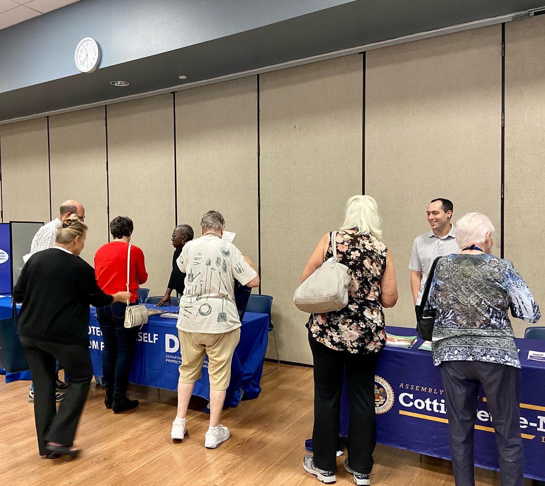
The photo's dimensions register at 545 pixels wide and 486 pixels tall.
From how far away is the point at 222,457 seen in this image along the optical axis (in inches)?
111

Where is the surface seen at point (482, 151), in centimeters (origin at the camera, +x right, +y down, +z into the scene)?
(190, -82, 389)

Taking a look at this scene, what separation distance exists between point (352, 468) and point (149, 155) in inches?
186

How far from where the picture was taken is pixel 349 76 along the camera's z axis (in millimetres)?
4508

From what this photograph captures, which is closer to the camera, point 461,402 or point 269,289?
point 461,402

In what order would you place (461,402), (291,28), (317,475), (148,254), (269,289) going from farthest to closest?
(148,254)
(269,289)
(291,28)
(317,475)
(461,402)

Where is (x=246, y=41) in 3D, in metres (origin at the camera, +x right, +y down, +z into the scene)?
(-0.24, -1.89, 4.05)

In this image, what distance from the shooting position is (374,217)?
248 centimetres

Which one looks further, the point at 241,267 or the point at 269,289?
the point at 269,289

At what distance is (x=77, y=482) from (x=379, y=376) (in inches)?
75.1

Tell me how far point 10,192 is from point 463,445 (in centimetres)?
774

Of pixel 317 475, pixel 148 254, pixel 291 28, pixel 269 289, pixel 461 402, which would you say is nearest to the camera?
pixel 461 402

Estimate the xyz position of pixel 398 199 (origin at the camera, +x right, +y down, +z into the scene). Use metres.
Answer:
(1.26, -0.43, 4.30)

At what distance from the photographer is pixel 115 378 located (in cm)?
362

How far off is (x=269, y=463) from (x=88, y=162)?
5.32m

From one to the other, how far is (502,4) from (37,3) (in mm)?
4650

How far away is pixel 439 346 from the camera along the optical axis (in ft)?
7.06

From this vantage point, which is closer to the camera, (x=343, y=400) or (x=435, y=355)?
(x=435, y=355)

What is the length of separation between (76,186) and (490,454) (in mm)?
6297

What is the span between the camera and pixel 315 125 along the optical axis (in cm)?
471

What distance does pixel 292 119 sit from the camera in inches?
191

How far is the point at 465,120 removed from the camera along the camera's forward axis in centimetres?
396

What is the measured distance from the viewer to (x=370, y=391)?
2480 mm
